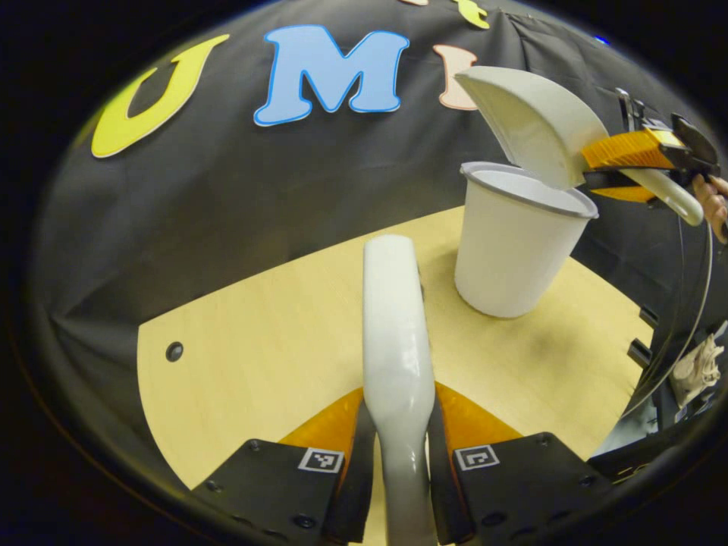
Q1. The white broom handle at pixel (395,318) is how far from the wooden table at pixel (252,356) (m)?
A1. 0.359 meters

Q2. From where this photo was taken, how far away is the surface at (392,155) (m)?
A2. 0.526 meters

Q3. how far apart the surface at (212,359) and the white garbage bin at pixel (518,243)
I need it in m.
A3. 0.571 meters

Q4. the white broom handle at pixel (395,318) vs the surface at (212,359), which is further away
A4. the surface at (212,359)

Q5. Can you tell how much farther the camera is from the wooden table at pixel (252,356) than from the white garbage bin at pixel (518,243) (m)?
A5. 0.089 meters

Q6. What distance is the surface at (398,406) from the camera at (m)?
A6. 0.101 meters

